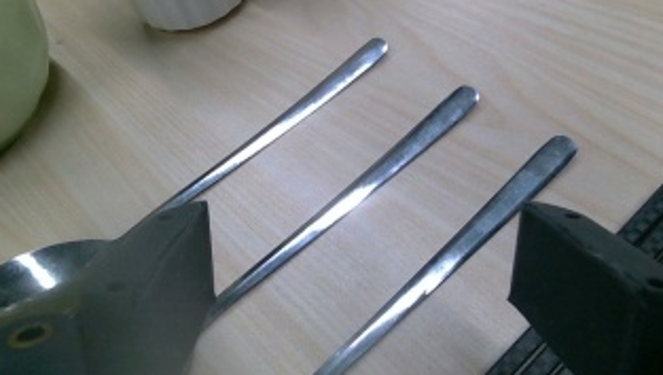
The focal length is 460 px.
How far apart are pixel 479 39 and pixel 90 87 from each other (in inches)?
6.97

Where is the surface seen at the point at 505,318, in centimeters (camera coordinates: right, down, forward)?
(5.1, 3.9, 13.4)

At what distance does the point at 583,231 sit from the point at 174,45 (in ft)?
0.655

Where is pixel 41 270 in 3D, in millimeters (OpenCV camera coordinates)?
(-98, 28, 152)

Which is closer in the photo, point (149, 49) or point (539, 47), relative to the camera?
point (539, 47)

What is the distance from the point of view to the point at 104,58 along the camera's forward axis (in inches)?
8.83

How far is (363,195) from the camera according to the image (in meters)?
0.163

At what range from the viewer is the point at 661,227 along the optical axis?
13.8 cm

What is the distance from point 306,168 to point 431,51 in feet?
0.246

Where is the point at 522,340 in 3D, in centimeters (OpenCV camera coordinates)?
(5.3, 4.3, 12.8)

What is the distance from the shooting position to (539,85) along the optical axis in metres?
0.179

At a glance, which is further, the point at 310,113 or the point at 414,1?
the point at 414,1

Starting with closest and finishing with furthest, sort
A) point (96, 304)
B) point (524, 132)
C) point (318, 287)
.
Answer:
point (96, 304)
point (318, 287)
point (524, 132)

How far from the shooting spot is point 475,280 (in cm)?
14.2

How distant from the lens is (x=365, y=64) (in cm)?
19.6

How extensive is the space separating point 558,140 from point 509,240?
1.70 inches

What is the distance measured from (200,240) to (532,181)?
0.373 feet

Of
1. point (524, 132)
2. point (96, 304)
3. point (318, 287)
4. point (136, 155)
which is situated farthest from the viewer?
point (136, 155)

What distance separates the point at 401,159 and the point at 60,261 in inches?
4.91

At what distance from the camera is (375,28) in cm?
20.8

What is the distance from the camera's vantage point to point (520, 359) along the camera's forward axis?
126 millimetres

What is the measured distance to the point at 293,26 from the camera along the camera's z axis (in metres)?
0.216

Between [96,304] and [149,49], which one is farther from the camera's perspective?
[149,49]
